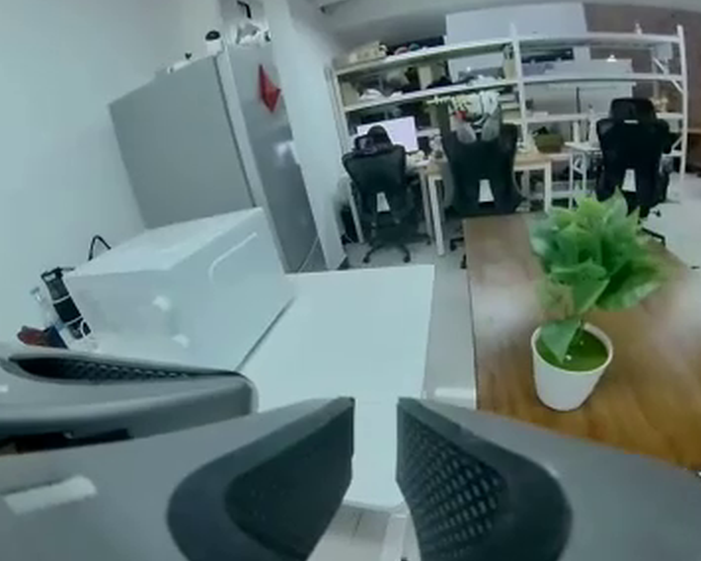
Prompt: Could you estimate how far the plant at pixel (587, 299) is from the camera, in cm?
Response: Approximately 26.3 cm.

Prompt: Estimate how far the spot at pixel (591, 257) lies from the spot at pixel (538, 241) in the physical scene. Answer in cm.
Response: It's about 7.7 cm.

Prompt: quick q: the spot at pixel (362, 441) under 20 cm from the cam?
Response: No.

